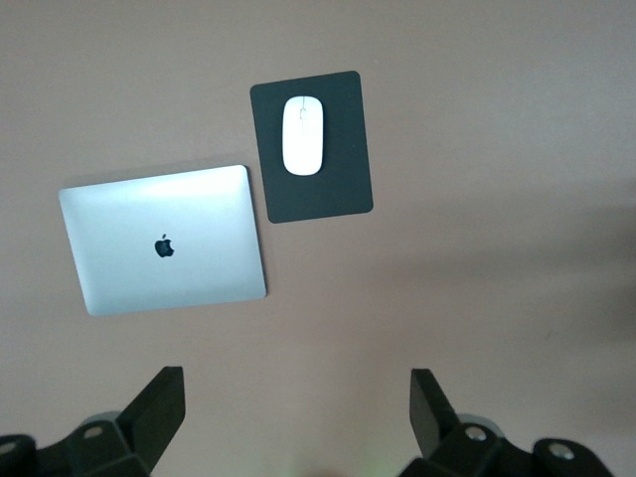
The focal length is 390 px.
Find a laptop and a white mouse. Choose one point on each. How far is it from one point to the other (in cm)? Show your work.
Laptop: at (160, 242), depth ≈ 61.1 cm
White mouse: at (303, 109), depth ≈ 55.1 cm
Difference across the image ≈ 29.9 cm
Depth difference = 61.1 - 55.1 = 6.0 cm
Total distance = √(difference across the image² + depth difference²) = √(29.9² + 6.0²) = 30.5 cm
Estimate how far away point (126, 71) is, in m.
0.572
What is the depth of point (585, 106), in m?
0.556
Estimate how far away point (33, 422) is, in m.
0.688
